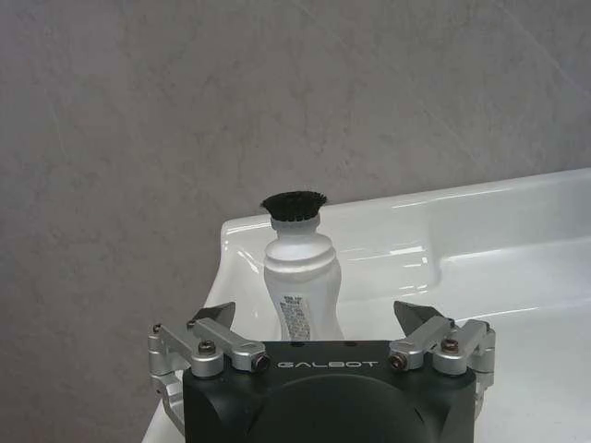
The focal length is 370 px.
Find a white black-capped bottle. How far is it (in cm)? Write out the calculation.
Position in the image: (299, 277)
Edges: (263, 267), (339, 264)
Span in the image = √((339 − 263)² + (267 − 264)²) = 76 px
Actual span ≈ 4.1 cm
Distance from the camera = focal length × actual span ÷ span in the image = 370 × 4.1 ÷ 76 = 20.0 cm
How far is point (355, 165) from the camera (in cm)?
38.3
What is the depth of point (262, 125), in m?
0.369
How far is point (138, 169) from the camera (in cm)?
39.2
